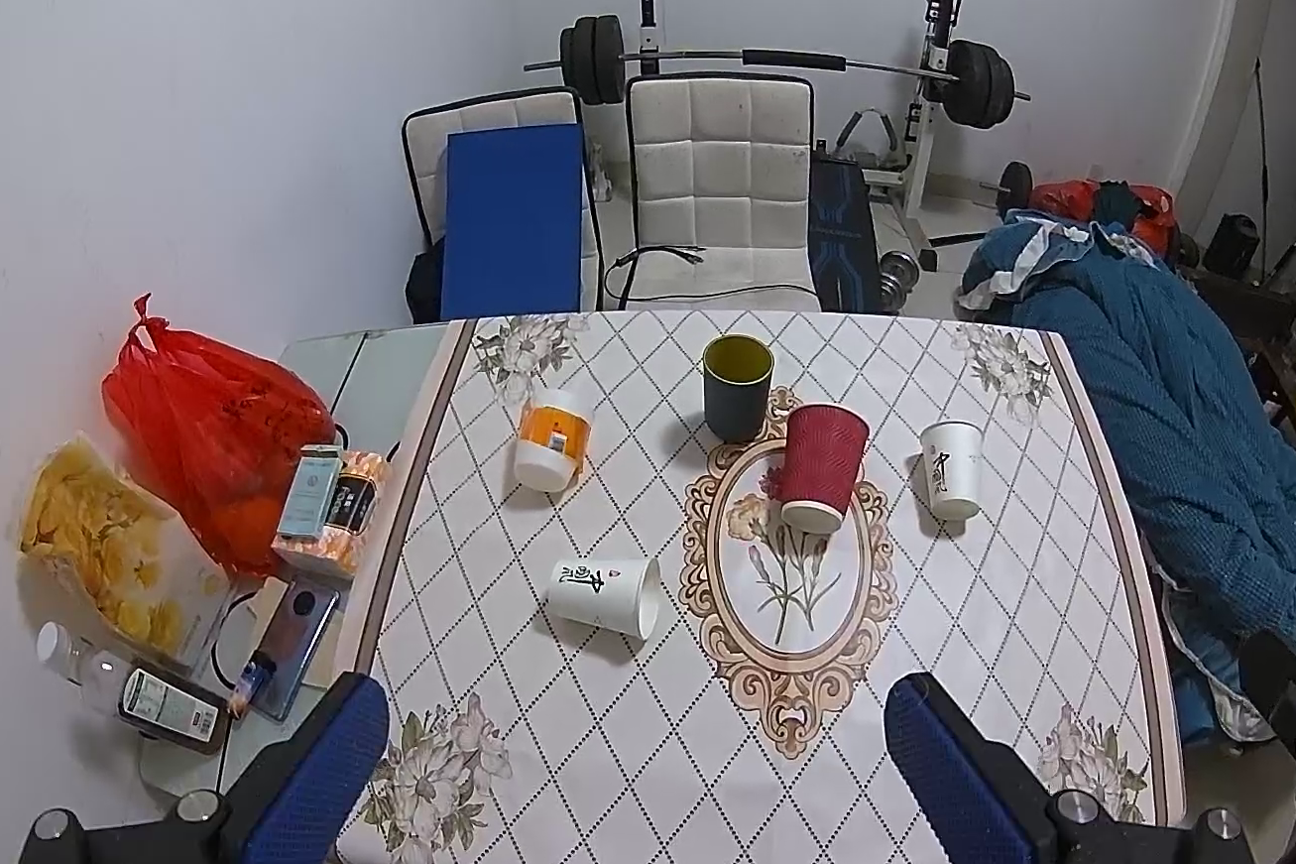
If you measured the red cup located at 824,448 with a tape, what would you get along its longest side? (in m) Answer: 0.122 metres
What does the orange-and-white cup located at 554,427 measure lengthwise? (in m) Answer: 0.104 metres
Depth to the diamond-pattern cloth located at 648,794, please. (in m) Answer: 0.468 metres
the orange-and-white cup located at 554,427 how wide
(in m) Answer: 0.069 metres
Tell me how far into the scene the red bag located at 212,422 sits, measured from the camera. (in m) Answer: 0.535 metres
